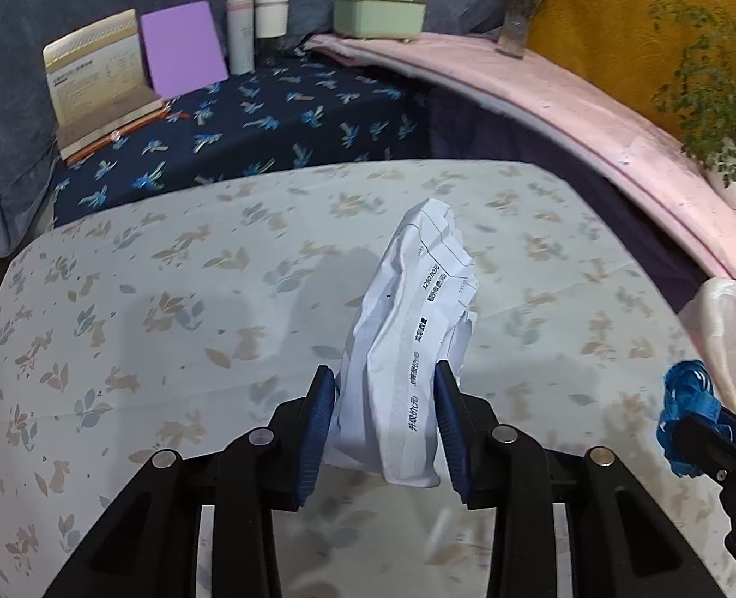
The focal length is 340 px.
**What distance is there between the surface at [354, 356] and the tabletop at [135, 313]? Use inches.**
7.1 in

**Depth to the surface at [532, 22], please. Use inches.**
29.1 in

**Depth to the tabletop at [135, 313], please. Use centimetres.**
19.4 cm

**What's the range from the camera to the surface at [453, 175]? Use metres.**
0.312 m

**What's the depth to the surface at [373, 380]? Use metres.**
0.100 m

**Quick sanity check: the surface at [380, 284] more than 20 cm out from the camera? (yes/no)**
No

